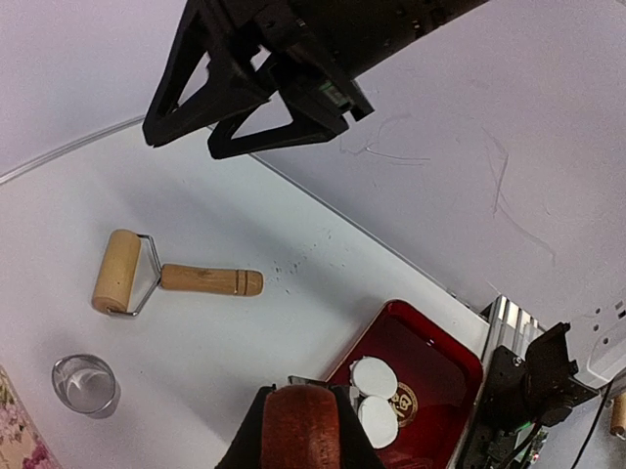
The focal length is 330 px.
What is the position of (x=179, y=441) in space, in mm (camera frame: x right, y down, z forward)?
(-114, 194, 246)

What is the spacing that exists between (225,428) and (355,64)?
307mm

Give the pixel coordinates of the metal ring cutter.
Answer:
(86, 384)

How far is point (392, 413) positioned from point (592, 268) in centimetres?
34.1

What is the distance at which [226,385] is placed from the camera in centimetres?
29.8

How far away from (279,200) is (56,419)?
416 millimetres

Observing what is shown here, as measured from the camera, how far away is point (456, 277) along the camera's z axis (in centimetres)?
48.6

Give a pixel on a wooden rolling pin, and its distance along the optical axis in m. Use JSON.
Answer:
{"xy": [167, 278], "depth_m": 0.337}

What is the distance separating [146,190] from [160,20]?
0.34 meters

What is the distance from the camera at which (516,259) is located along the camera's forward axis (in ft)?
1.36

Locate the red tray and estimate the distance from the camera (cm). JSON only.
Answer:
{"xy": [440, 337], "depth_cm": 38.9}

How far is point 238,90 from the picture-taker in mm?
114

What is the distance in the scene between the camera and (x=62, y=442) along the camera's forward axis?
0.668 ft

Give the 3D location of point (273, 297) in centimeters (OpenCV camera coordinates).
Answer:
(-3.7, 8.2, 38.7)

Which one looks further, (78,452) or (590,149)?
(590,149)

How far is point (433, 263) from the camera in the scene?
0.50 m

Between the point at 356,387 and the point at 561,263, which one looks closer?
the point at 356,387

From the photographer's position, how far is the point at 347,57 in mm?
130

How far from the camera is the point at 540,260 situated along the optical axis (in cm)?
39.1

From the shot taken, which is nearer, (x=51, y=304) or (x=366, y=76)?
(x=51, y=304)
